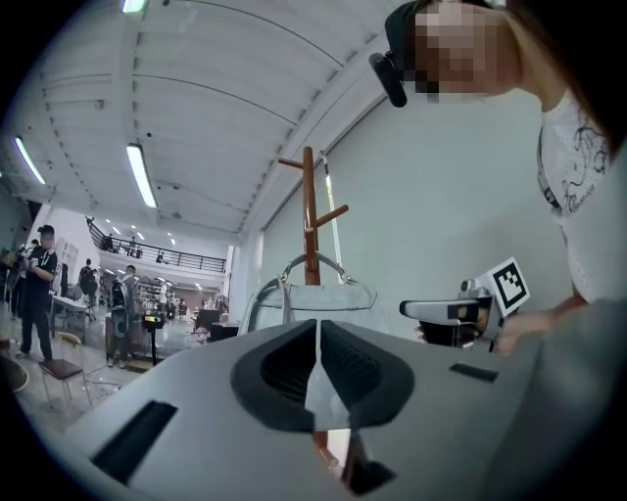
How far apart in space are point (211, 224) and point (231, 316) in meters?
2.289

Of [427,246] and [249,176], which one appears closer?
[427,246]

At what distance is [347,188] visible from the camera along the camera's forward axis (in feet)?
3.360

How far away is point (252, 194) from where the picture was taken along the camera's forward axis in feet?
7.434

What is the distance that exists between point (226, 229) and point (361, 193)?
3296mm

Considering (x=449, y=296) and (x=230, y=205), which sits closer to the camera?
(x=449, y=296)

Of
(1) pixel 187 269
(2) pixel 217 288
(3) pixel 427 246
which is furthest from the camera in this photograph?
(2) pixel 217 288

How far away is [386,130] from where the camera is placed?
0.781 metres

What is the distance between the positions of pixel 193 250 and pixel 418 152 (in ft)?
32.086

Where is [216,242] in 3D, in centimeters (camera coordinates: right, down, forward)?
(-232.9, -18.0, 310.1)

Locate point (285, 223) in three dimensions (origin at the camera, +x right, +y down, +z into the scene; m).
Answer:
(-0.379, -0.338, 1.859)

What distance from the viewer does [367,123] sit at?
92.8 centimetres

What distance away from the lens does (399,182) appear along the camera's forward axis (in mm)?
693

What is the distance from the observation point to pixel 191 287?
751.1cm

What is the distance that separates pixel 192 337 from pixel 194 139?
3294 mm

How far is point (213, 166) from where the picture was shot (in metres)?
1.646

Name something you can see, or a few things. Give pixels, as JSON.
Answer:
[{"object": "backpack", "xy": [318, 298]}, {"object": "grey shoulder strap", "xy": [323, 402]}]

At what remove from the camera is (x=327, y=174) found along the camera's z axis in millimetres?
1176
